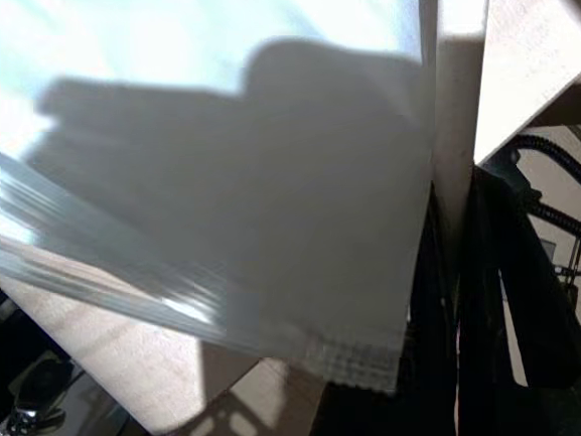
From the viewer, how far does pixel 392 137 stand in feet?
0.64

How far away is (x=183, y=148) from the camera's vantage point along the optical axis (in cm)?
19.9

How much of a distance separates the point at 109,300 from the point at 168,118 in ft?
0.19

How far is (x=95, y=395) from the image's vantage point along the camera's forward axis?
2.499 ft

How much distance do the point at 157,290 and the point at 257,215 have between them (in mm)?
37

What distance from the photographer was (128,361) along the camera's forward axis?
0.23 metres

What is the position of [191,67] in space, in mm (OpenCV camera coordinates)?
(-28, -44, 197)

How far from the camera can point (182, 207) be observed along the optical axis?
200 millimetres

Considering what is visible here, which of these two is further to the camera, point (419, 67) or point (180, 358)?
point (180, 358)

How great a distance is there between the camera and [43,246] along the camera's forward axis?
205 millimetres

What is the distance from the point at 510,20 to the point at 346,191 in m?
0.08

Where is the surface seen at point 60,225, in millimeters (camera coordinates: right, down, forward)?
(-66, 2, 203)

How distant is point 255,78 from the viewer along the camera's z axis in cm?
19.7

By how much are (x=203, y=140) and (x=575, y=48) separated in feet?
0.41

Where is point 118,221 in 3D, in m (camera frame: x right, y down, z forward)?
(-0.050, 0.001, 0.201)

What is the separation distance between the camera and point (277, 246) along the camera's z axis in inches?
7.95

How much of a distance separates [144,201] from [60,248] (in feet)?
0.09

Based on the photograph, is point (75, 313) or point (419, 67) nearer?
point (419, 67)

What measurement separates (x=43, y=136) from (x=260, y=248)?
0.228ft

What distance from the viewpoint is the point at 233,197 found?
201mm
